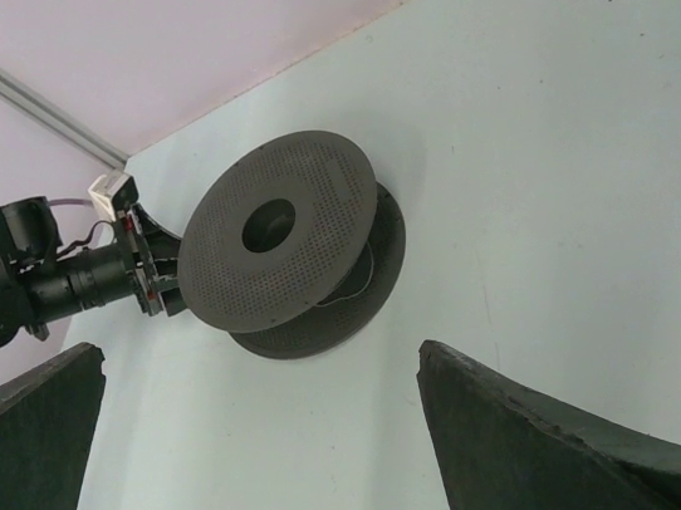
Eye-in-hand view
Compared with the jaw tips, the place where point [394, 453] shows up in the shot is lower.
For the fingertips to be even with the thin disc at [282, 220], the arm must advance 28.1 cm.
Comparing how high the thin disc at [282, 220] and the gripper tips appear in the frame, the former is higher.
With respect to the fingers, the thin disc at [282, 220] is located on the right.
